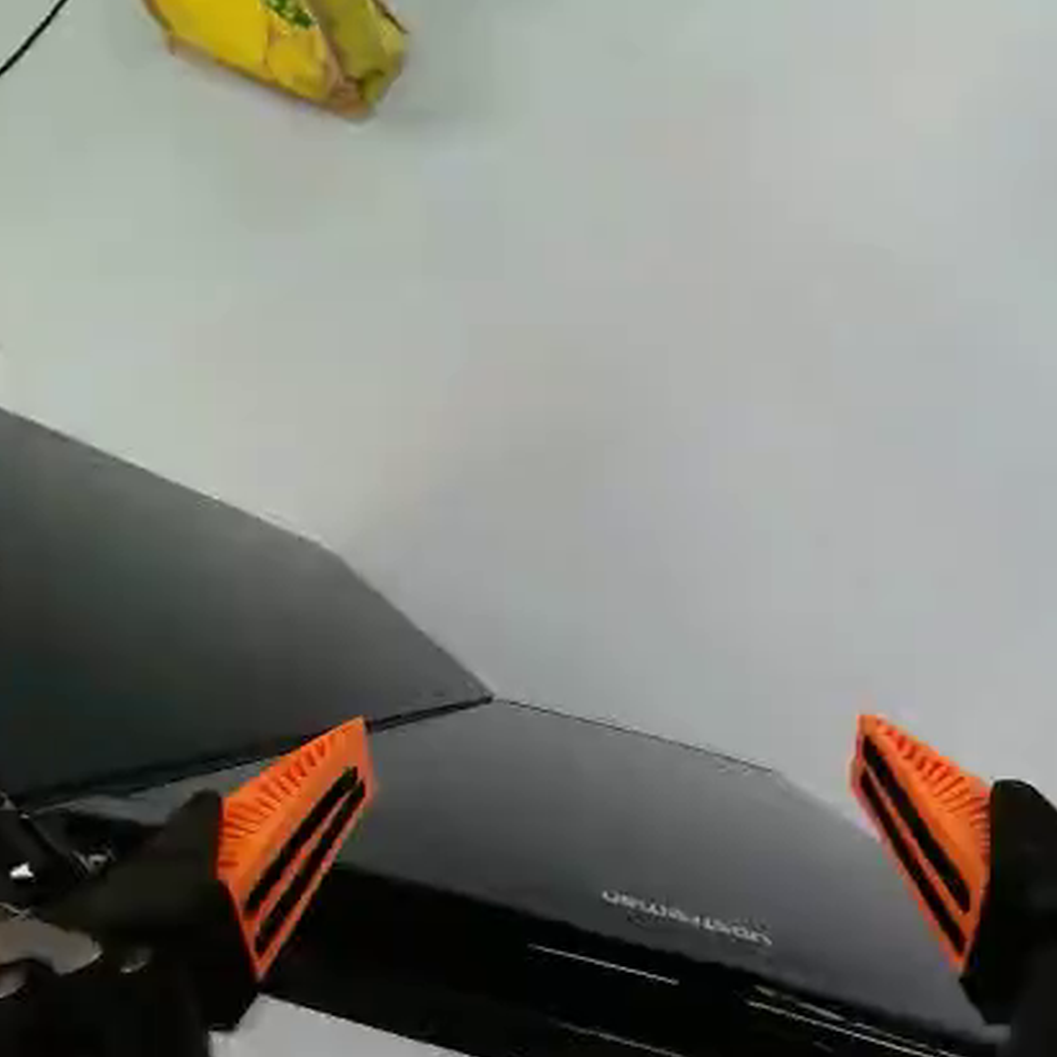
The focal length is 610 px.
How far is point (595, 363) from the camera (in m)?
1.07
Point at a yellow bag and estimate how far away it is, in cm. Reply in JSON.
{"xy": [273, 16], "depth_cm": 98.6}
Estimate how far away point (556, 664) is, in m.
1.00
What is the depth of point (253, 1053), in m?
0.92
